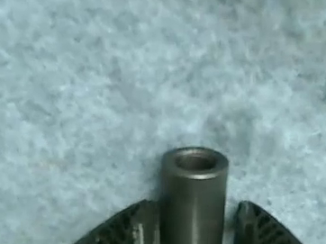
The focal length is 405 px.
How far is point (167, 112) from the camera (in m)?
0.109
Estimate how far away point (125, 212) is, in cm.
11.1
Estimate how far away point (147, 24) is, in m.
0.101
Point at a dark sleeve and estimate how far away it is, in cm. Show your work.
Location: (193, 200)
Edges: (160, 213), (223, 217)
Apparent span = sqrt((223 - 160)^2 + (217 - 213)^2) = 63 px
Actual span: about 1.7 cm
Depth = focal length * actual span / apparent span = 405 * 1.7 / 63 = 10.9 cm
